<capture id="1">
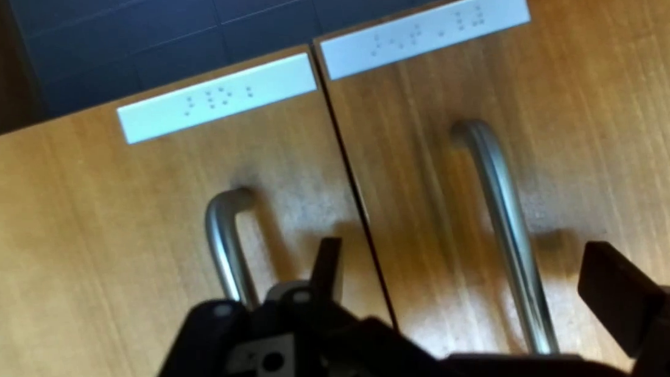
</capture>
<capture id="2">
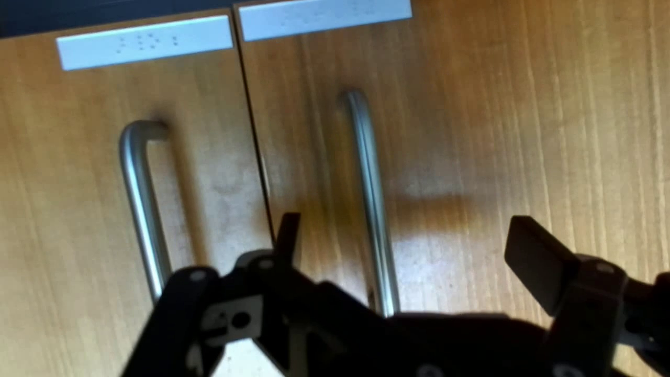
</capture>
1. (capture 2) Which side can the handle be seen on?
Left
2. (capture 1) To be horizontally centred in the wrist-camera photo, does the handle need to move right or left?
Left
